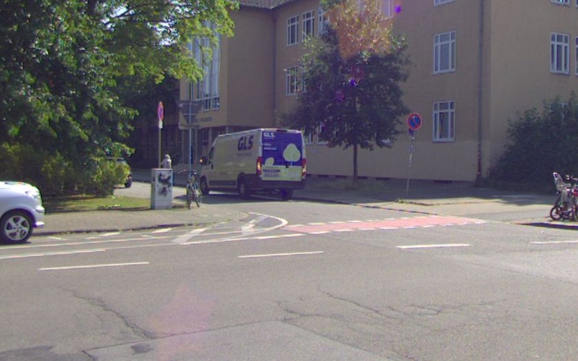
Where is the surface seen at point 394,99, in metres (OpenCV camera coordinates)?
(4.96, -3.63, 31.80)

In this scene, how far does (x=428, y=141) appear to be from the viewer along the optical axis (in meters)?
37.3

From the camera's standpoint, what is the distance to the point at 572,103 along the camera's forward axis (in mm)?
29537

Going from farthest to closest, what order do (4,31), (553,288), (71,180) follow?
(71,180)
(4,31)
(553,288)

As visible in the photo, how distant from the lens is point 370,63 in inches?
1203

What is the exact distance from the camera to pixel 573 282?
7.95 metres

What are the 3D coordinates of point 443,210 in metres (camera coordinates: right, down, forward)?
(4.55, 0.82, 19.98)

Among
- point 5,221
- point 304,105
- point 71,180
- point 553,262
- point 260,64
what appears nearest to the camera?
point 553,262

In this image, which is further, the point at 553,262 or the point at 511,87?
the point at 511,87

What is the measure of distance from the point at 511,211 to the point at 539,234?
20.3 feet

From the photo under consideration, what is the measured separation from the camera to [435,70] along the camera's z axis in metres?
36.7

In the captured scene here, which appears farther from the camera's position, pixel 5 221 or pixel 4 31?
pixel 4 31

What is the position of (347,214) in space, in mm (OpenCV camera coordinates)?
(1489, 830, 17343)

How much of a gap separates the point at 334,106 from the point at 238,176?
6.31 m

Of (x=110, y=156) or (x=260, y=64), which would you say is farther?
(x=260, y=64)

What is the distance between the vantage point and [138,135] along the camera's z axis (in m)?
68.4

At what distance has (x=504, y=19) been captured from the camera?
34.0 meters

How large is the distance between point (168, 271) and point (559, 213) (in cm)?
1336

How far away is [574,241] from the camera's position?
12.4m

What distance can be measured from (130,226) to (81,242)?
2747 millimetres

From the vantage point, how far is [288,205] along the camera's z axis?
20.1 metres

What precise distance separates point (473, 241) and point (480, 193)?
567 inches

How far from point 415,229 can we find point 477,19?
2276cm
